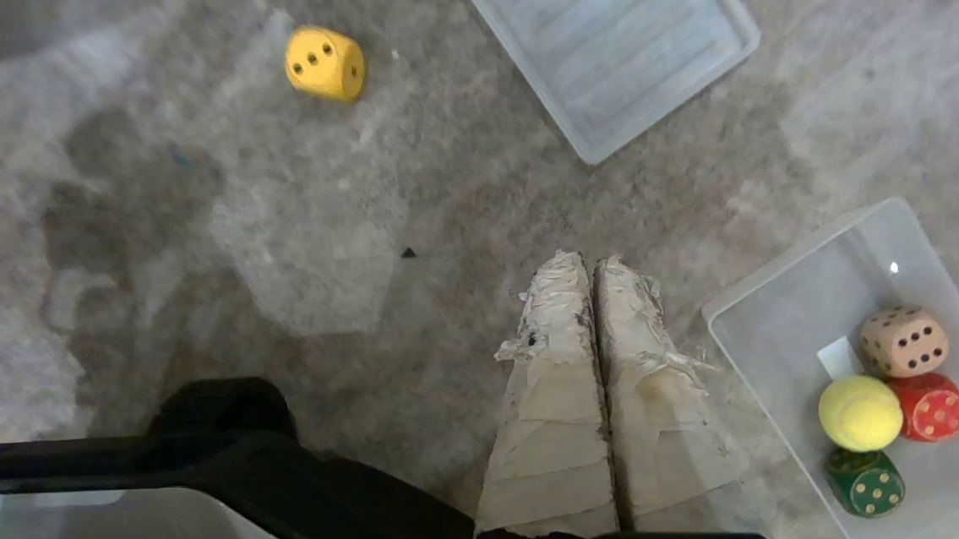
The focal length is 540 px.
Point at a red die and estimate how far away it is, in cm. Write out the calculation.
Pixel: (933, 402)
Edge pixels: (922, 374), (938, 441)
Size in the image = √((938 − 922)² + (441 − 374)²) = 69 px
Real size ≈ 5.8 cm
Distance = focal length × real size ÷ size in the image = 540 × 5.8 ÷ 69 = 45.4 cm
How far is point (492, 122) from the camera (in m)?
0.490
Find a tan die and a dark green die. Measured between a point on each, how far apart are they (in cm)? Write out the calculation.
Tan die: pixel (902, 336), depth ≈ 44.7 cm
Dark green die: pixel (862, 471), depth ≈ 46.9 cm
Gap across the image ≈ 12.1 cm
Depth gap = 46.9 − 44.7 = 2.2 cm
Distance = √(gap across the image² + depth gap²) = √(12.1² + 2.2²) = 12.3 cm
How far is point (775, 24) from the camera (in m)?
0.460
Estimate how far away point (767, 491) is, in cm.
52.9
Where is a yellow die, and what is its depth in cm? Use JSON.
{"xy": [324, 57], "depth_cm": 44.3}
